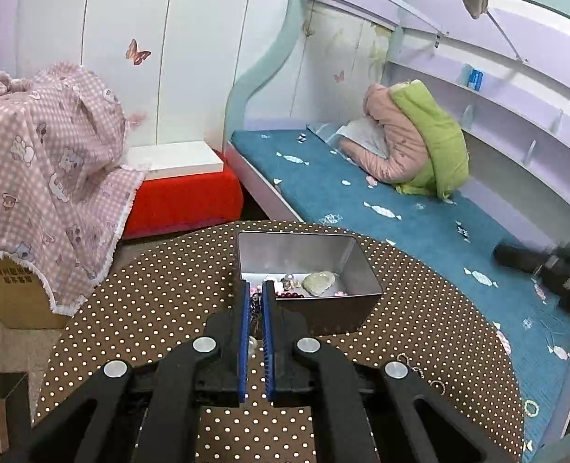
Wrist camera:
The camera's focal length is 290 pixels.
What depth does the camera see the surface at x=73, y=321 at? Tell me briefly. Answer: It's about 9.0 inches away.
The surface at x=54, y=250 is how far from the camera? Tell me briefly. Answer: Estimated at 22.2 inches.
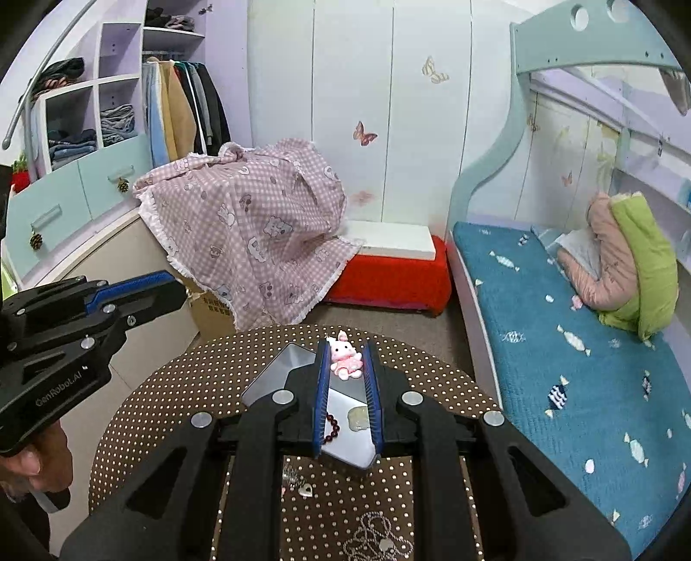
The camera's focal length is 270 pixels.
What depth does the camera see the surface at x=148, y=427 at? Tell me briefly. Answer: It's about 9.5 inches away.
The surface at x=463, y=398 is how far from the camera? Tell me briefly. Answer: Estimated at 11.7 inches.
